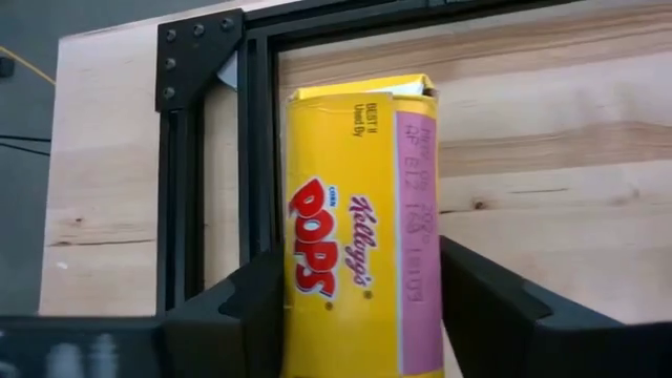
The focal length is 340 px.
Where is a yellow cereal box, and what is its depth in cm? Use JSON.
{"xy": [362, 274], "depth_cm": 6.8}
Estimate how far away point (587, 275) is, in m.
0.17
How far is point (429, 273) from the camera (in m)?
0.07
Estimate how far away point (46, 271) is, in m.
0.24
